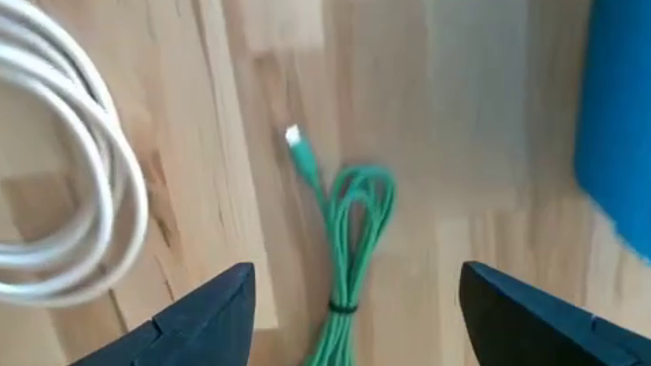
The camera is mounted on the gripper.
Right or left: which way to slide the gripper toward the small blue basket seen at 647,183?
right

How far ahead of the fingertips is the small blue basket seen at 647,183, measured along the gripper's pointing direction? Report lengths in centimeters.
~4.2cm

